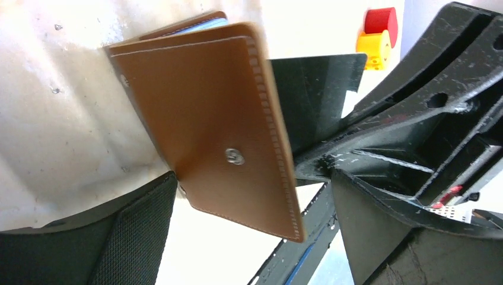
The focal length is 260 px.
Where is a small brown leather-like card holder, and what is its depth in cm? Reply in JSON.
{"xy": [196, 75], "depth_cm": 9.9}
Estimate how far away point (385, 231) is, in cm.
8.8
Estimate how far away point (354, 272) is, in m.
0.116
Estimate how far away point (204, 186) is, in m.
0.149
